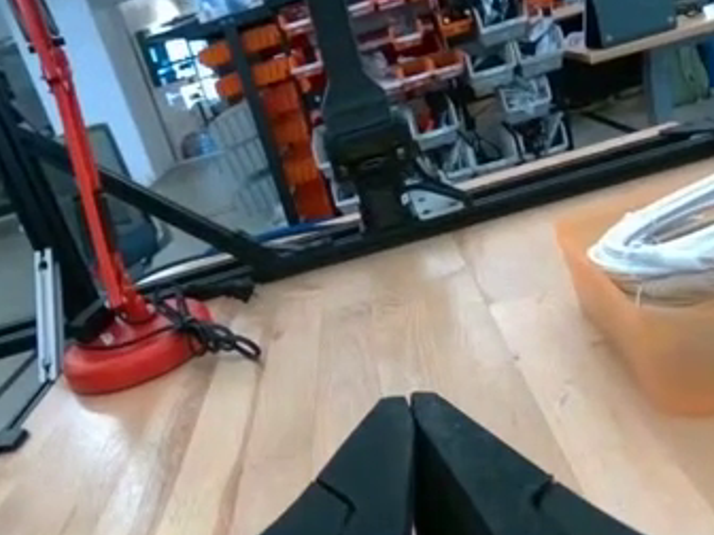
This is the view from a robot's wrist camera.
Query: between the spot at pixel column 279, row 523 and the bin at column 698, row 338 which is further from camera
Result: The bin at column 698, row 338
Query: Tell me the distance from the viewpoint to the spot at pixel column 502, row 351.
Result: 47.8 cm
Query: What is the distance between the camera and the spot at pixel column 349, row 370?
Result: 51.6 cm
